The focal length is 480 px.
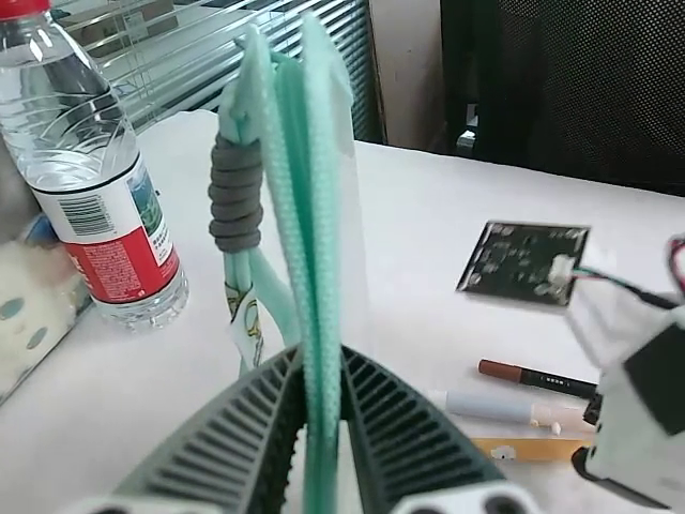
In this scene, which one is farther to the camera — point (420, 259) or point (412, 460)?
point (420, 259)

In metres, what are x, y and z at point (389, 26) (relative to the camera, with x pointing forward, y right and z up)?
(1.004, 0.094, 0.478)

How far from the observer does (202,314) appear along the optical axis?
360mm

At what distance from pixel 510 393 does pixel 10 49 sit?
0.320m

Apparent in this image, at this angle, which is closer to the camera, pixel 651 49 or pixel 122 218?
pixel 122 218

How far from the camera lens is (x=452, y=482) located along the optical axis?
0.082m

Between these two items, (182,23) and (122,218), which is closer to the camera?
(122,218)

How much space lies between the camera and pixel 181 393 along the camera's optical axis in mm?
308

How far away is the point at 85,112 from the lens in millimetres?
253

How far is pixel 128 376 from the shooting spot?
320 millimetres

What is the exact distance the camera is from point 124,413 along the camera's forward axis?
0.299 meters

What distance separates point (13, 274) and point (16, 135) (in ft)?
0.280

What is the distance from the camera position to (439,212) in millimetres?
436

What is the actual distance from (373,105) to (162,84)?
549 millimetres

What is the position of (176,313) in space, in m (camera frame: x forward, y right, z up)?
(0.356, -0.123, -0.041)

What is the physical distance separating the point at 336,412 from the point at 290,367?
15 mm

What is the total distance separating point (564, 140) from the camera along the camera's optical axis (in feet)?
1.942
